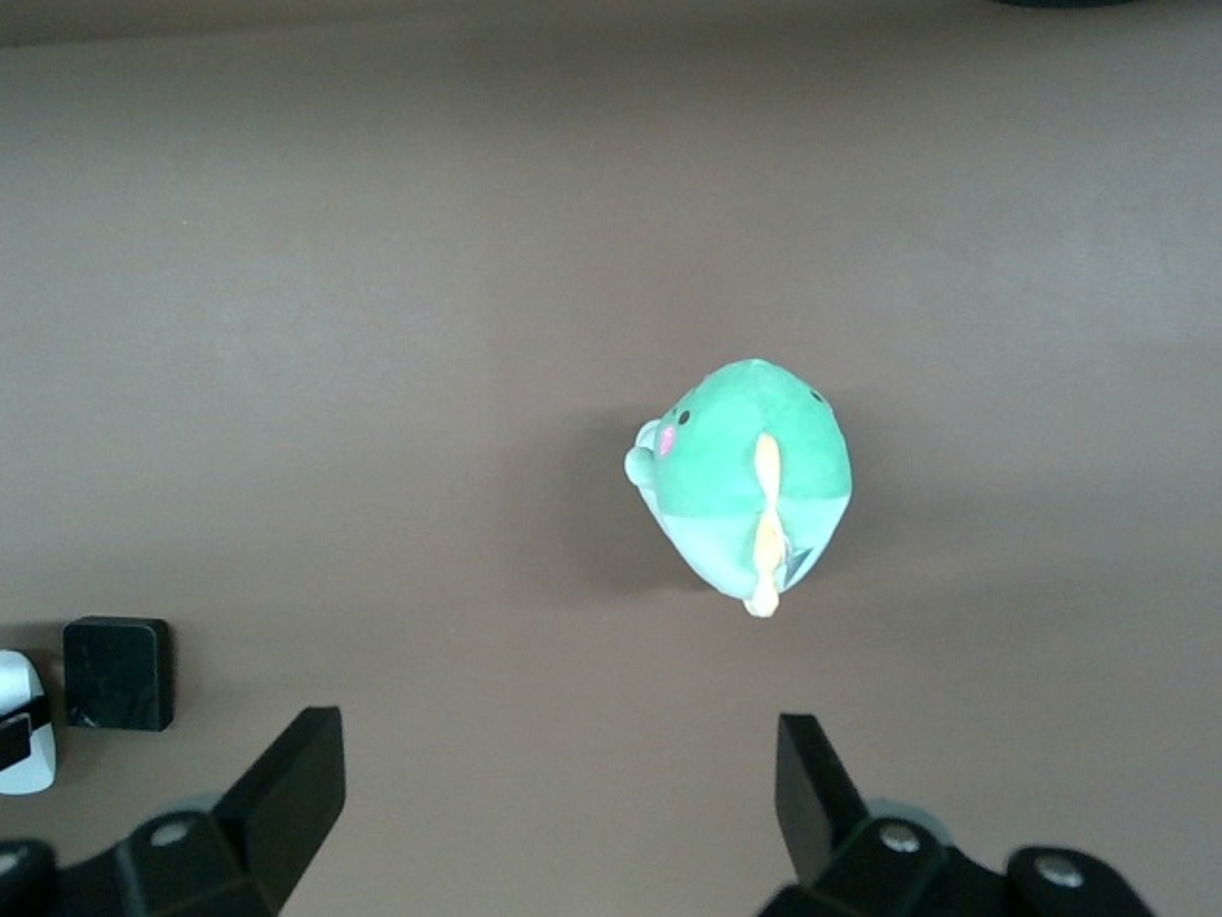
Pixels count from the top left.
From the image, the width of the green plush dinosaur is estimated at 10.9 cm.
